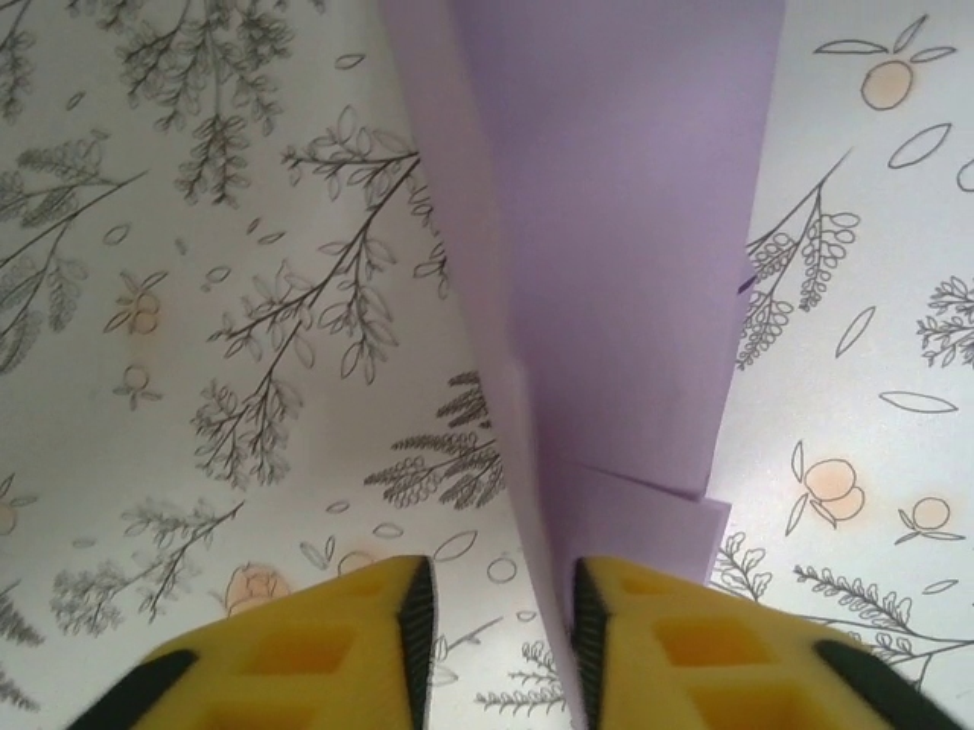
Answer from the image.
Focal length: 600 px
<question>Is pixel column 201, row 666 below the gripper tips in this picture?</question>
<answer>yes</answer>
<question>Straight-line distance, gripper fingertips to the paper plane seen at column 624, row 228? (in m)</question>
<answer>0.068</answer>
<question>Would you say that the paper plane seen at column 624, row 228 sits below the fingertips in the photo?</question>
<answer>no</answer>
